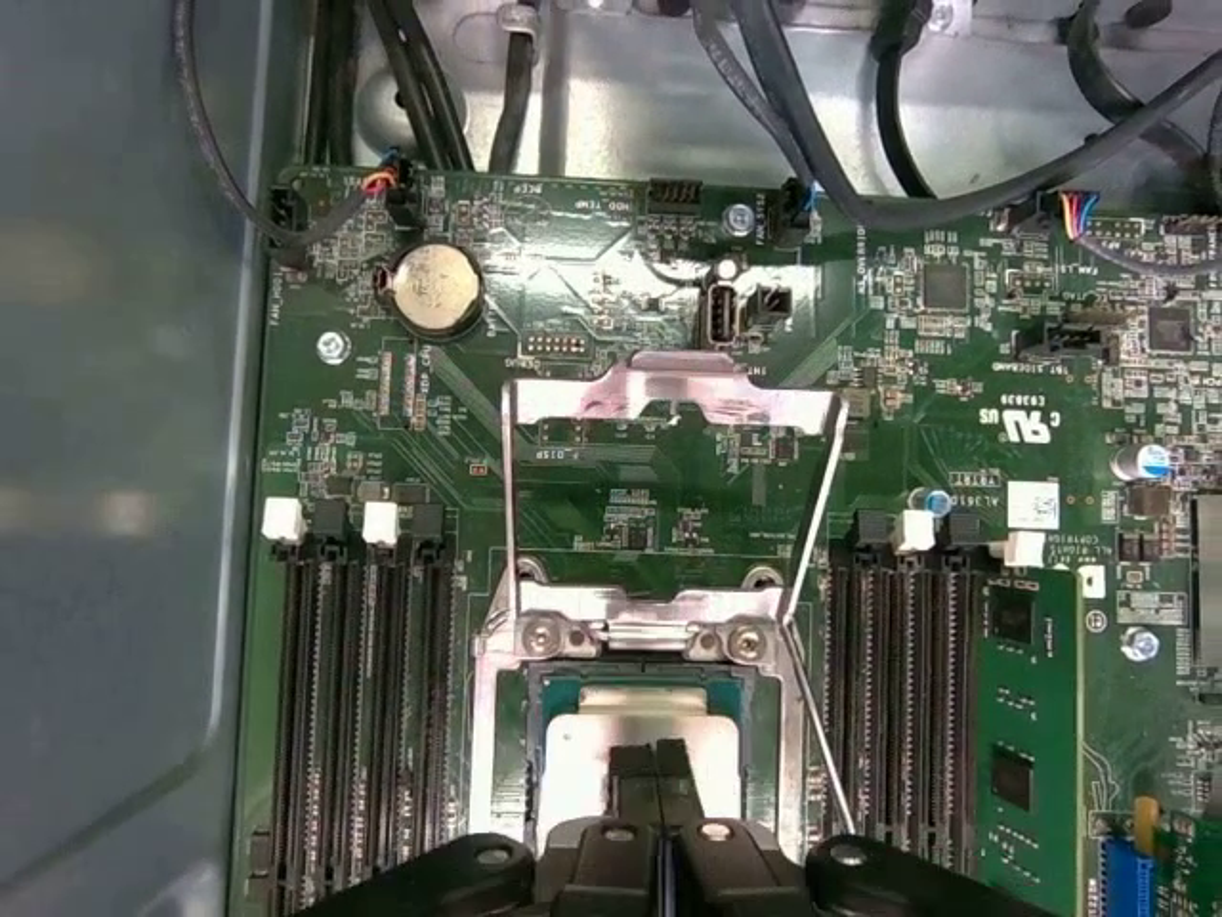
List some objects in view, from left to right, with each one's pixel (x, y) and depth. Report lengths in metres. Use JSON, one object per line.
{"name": "black RAM slot", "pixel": [298, 650], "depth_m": 0.168}
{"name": "black cable", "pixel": [317, 98], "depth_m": 0.193}
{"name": "black RAM slot", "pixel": [340, 675], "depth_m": 0.169}
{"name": "black cable", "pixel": [342, 56], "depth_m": 0.195}
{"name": "black RAM slot", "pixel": [392, 579], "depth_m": 0.170}
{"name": "black cable", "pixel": [411, 96], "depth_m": 0.191}
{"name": "black cable", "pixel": [422, 58], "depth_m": 0.191}
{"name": "black RAM slot", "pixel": [434, 614], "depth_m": 0.171}
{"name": "black cable", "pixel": [518, 88], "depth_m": 0.198}
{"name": "metal CPU socket bracket", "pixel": [529, 619], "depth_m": 0.168}
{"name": "black cable", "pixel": [718, 52], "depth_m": 0.128}
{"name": "black cable", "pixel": [772, 56], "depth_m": 0.131}
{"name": "black cable", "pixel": [896, 149], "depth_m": 0.191}
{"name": "green motherboard", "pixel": [1009, 619], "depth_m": 0.163}
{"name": "black cable", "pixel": [1089, 243], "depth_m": 0.171}
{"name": "black cable", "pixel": [1100, 88], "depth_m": 0.177}

